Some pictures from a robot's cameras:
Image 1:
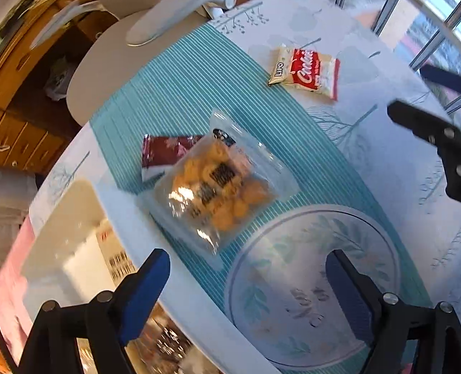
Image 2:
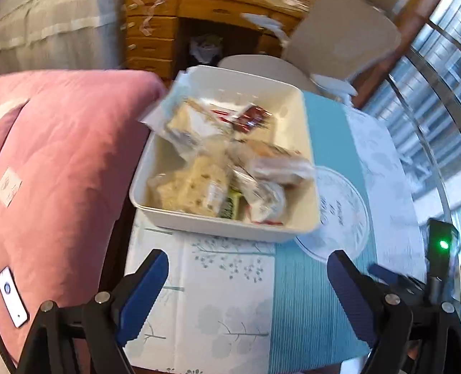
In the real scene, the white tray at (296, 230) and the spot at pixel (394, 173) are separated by 45.0 centimetres, point to point.
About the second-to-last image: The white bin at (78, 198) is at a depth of 18.1 centimetres.
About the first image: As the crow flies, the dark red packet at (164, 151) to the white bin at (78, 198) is 10.4 centimetres.
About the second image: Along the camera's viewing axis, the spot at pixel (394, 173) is 49.3 centimetres out.
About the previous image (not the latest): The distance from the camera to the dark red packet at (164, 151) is 22.6 centimetres.
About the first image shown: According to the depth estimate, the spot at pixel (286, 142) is 22.5 centimetres from the camera.
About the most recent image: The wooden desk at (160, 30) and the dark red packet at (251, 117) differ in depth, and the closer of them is the dark red packet.
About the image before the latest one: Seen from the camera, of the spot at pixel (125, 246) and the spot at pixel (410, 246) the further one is the spot at pixel (410, 246).
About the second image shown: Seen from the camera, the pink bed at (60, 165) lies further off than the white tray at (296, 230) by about 19.4 centimetres.
